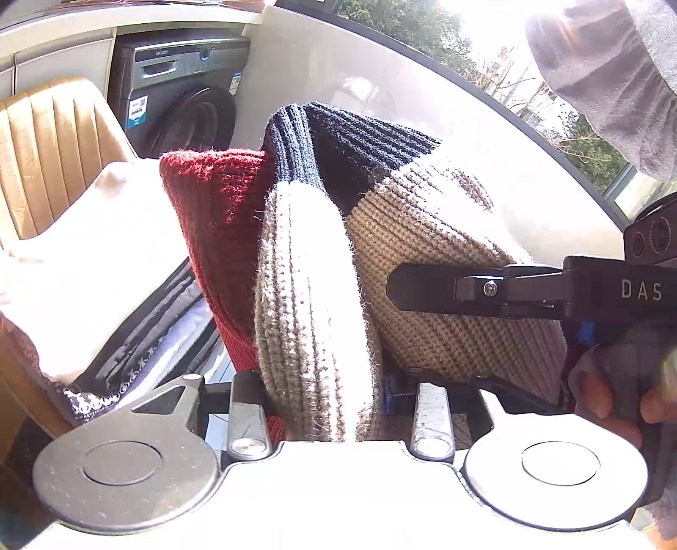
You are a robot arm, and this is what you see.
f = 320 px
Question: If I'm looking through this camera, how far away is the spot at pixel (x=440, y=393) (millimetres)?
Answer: Approx. 85 millimetres.

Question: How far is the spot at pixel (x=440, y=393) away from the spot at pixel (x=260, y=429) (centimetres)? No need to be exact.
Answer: Approx. 5 centimetres.

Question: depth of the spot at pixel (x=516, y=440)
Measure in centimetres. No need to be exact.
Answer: Approx. 6 centimetres.

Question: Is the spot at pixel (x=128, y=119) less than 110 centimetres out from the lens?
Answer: Yes.

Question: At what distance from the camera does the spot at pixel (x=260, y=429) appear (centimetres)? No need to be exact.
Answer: Approx. 7 centimetres.

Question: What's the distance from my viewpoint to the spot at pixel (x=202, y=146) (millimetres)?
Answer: Approx. 1163 millimetres.

